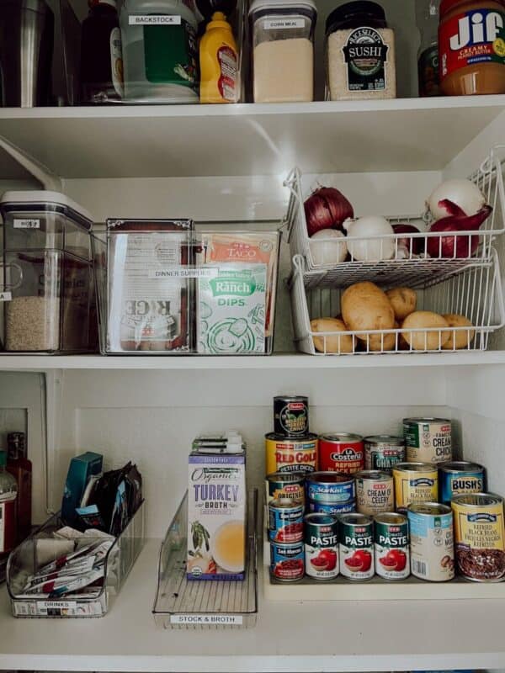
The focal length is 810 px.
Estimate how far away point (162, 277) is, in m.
1.163
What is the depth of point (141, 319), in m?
1.165
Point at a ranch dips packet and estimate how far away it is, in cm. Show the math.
Location: (231, 309)
Endpoints: (228, 353), (235, 263)
Span in pixels = √((235 − 228)² + (353 − 263)²) = 90 px
Real span ≈ 12.9 cm
Depth = focal length × real span ÷ span in pixels = 810 × 12.9 ÷ 90 = 116.1 cm
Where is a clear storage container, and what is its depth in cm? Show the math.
Location: (62, 547)
Endpoints: (8, 590), (143, 545)
Span in pixels = √((143 − 8)² + (590 − 545)²) = 142 px
Real span ≈ 20.8 cm
Depth = focal length × real span ÷ span in pixels = 810 × 20.8 ÷ 142 = 118.6 cm
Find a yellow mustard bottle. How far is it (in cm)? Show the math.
Location: (218, 62)
Endpoints: (218, 12), (219, 102)
Span in pixels = √((219 − 218)² + (102 − 12)²) = 90 px
Real span ≈ 13.1 cm
Depth = focal length × real span ÷ span in pixels = 810 × 13.1 ÷ 90 = 117.9 cm
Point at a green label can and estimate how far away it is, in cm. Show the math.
Location: (392, 546)
Endpoints: (390, 512), (394, 579)
Span in pixels = √((394 − 390)² + (579 − 512)²) = 67 px
Real span ≈ 9.5 cm
Depth = focal length × real span ÷ span in pixels = 810 × 9.5 ÷ 67 = 114.9 cm
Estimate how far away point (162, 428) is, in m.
1.418
